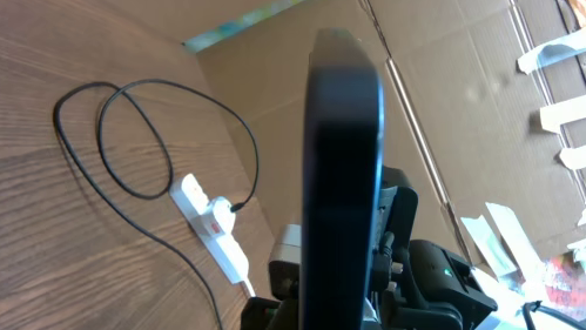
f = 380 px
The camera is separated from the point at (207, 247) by 25.2 in.
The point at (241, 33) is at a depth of 39.5 in.
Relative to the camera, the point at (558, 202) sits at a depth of 35.1 in.
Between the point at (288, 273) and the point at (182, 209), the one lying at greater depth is the point at (182, 209).
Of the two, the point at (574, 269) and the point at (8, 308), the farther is the point at (574, 269).
